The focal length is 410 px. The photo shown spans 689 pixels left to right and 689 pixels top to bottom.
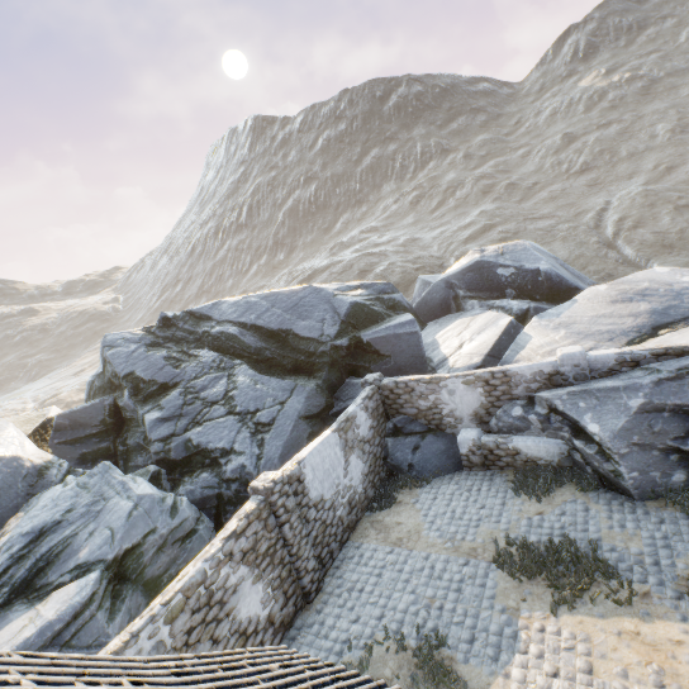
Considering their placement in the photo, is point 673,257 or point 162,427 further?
point 673,257

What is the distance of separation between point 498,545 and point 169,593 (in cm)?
728

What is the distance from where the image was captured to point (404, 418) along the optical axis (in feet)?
46.7

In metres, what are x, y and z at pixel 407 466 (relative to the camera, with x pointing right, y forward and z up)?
(2.09, 13.54, -4.05)

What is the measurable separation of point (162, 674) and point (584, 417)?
418 inches

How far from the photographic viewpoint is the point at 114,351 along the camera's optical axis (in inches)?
715

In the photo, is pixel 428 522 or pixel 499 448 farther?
pixel 499 448

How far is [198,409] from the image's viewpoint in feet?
49.5

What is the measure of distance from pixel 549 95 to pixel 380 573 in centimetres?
9326

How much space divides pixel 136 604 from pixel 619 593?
10816 millimetres

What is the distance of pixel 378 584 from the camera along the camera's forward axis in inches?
389

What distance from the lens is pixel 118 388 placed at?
18.2m

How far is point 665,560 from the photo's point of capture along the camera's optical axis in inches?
325

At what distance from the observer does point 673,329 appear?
13485mm

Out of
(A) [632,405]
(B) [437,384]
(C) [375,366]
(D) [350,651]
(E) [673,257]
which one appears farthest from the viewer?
(E) [673,257]

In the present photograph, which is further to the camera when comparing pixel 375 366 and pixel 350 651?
pixel 375 366

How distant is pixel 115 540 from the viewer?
10351mm

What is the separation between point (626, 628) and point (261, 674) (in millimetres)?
6781

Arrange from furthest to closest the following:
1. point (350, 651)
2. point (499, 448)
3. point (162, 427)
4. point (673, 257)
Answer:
point (673, 257) > point (162, 427) > point (499, 448) > point (350, 651)

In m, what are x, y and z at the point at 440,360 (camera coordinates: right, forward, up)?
(3.94, 16.60, -0.63)

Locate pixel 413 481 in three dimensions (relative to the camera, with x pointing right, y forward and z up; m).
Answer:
(2.28, 13.39, -4.50)

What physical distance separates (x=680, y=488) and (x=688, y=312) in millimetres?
7462

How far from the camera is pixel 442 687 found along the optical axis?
24.0ft
